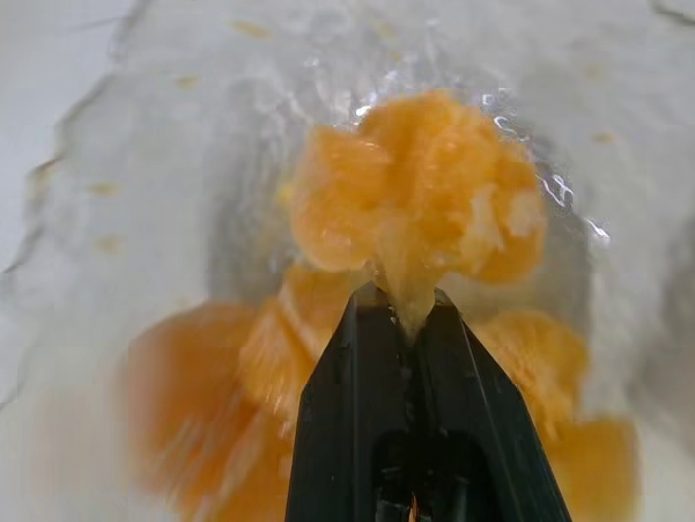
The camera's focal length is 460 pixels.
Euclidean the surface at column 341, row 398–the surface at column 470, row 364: 0.8 in
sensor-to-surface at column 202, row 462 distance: 4.6 in
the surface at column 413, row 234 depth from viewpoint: 3.3 in
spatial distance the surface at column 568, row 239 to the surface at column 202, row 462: 5.2 in
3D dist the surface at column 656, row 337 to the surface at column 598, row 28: 4.3 in
